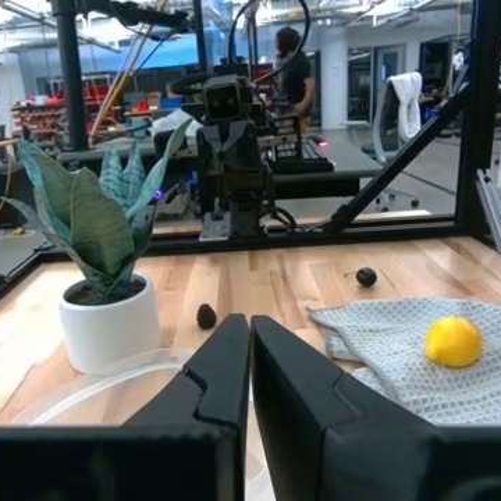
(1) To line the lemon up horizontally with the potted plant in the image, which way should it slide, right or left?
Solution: left
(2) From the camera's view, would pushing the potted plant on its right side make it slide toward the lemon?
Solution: no
